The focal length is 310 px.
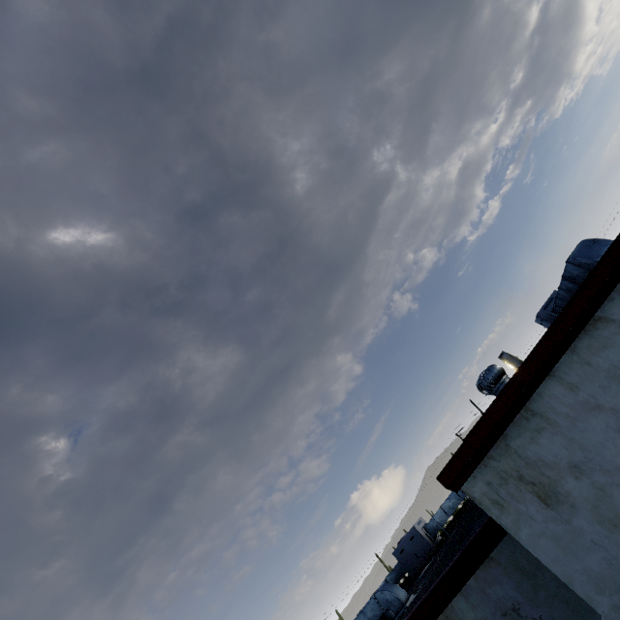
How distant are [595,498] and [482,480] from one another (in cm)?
99

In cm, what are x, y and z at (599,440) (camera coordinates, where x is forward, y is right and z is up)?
(317, 296, -133)

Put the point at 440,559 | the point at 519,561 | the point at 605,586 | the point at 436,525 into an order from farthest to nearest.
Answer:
1. the point at 436,525
2. the point at 440,559
3. the point at 519,561
4. the point at 605,586

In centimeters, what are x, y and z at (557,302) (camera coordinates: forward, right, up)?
(877, 700, 21)

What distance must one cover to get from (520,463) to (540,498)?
1.16 ft

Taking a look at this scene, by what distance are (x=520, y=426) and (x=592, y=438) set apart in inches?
24.1

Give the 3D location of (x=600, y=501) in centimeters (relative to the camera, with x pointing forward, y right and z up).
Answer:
(308, 288, -190)

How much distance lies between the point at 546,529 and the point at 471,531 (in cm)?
472

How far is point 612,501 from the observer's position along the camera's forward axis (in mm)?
3033

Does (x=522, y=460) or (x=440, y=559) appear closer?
(x=522, y=460)

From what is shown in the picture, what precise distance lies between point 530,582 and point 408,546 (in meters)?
8.21

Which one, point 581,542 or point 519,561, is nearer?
point 581,542

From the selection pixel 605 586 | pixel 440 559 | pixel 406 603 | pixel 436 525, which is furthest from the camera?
pixel 436 525

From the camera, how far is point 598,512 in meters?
3.07

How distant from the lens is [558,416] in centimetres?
338

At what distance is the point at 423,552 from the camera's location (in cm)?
1086

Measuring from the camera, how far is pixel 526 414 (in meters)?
3.54

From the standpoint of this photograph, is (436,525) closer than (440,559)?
No

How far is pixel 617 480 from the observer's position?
304 cm

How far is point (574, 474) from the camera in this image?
127 inches

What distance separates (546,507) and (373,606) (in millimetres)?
7691

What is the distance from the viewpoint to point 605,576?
2.96m

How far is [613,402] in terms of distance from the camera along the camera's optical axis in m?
3.16
